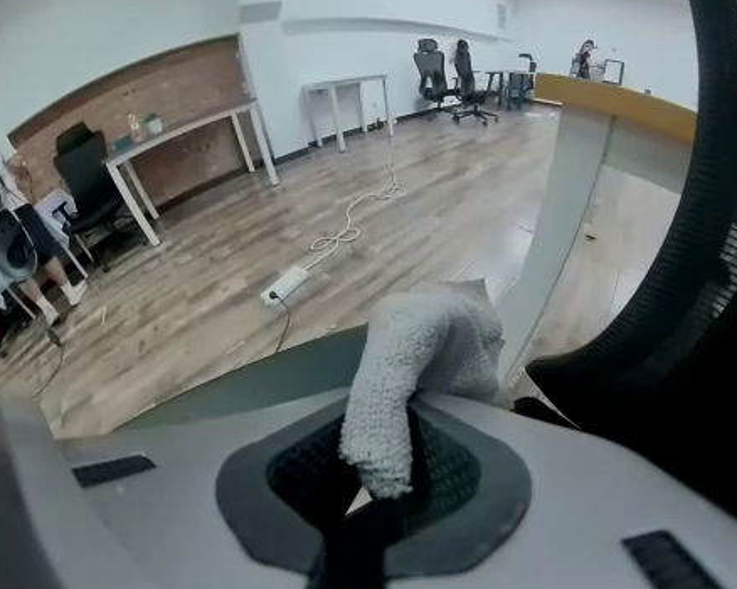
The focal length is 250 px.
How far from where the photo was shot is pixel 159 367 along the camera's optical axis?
908 mm

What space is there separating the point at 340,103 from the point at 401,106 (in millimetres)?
1037

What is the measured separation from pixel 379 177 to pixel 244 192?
120.9cm

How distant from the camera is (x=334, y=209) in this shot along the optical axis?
1.56 metres

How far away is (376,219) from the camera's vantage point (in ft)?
4.60

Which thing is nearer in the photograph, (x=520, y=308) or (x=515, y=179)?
(x=520, y=308)

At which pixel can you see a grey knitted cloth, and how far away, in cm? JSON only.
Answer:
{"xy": [423, 354], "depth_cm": 9.9}

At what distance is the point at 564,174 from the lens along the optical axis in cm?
19.4

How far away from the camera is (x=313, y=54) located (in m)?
2.01

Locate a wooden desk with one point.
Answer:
[635,106]

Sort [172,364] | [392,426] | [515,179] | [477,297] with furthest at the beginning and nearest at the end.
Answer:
1. [515,179]
2. [172,364]
3. [477,297]
4. [392,426]

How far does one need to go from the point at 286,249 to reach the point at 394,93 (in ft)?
10.09

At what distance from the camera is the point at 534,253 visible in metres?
0.28

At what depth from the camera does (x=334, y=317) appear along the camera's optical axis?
0.97m

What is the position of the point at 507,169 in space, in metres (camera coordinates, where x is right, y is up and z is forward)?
(1.093, 0.968, 1.676)

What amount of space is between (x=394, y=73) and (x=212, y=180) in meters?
2.72

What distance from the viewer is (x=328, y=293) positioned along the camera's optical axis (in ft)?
3.49

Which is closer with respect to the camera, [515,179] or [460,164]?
[515,179]

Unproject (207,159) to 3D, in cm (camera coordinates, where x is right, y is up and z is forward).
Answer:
(-163.7, 130.8, 210.1)
